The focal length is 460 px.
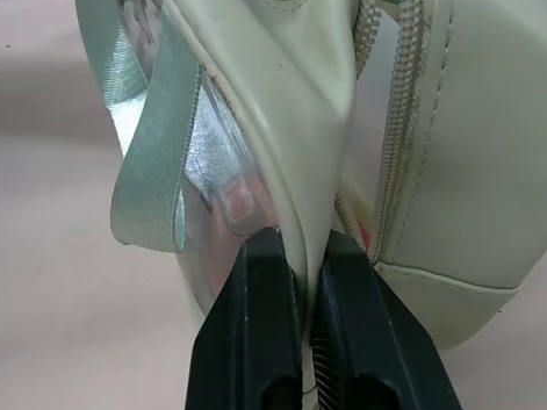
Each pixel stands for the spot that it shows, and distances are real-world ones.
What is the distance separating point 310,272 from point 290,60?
0.040 metres

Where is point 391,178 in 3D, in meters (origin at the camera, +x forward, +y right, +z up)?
(0.092, 0.023, 0.005)

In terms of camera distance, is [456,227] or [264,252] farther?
[456,227]

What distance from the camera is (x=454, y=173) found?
93mm

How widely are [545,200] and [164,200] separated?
0.099 metres

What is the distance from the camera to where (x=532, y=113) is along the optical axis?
9.1cm

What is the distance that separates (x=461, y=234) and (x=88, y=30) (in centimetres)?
17.1

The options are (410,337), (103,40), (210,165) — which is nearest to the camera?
(410,337)

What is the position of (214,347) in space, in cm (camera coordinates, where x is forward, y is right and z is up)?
(6.5, -0.8, -2.0)

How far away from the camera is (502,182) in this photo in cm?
9.6

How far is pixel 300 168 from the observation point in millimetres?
77

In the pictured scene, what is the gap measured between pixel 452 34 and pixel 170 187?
0.285 ft

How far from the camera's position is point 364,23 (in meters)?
0.085

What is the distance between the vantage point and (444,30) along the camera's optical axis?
0.079 m

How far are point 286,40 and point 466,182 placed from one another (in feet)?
0.153

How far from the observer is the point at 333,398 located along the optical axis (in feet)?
0.223

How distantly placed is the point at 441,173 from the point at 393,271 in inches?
1.03

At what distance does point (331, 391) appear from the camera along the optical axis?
0.069 meters

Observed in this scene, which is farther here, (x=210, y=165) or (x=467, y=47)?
(x=210, y=165)

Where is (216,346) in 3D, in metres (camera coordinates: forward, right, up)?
(0.065, -0.008, -0.020)

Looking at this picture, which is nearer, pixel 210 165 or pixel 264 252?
pixel 264 252

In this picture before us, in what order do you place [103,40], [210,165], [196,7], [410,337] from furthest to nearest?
[103,40] > [210,165] > [196,7] > [410,337]

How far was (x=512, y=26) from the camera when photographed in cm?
8.3
